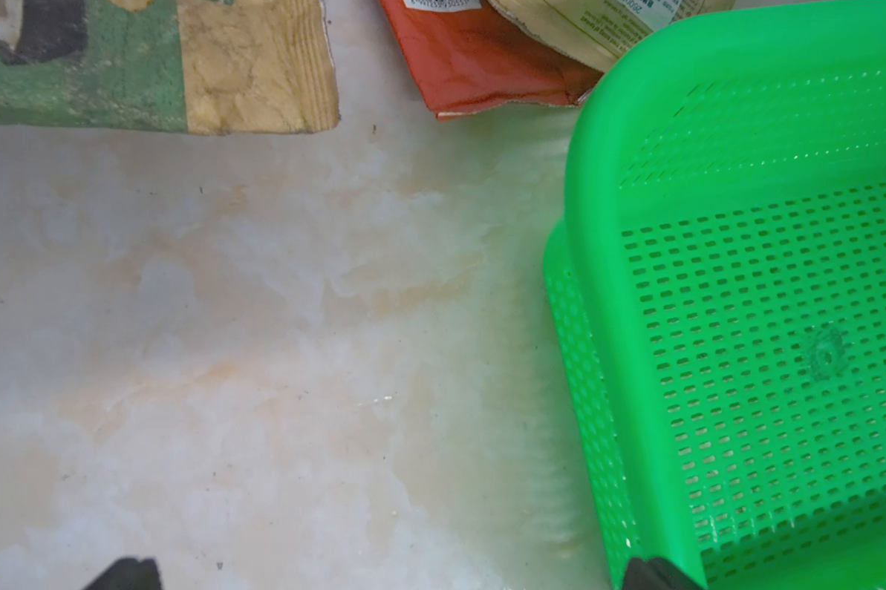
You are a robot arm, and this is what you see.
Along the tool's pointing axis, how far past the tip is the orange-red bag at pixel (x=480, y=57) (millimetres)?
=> 197 mm
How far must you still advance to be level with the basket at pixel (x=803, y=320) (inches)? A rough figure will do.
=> 7 in
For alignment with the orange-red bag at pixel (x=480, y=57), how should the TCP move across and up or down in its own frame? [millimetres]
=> Right 51 mm, then up 72 mm
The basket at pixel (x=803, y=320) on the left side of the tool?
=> No
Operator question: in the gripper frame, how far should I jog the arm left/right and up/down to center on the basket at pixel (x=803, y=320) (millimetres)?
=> Right 232 mm, then down 49 mm
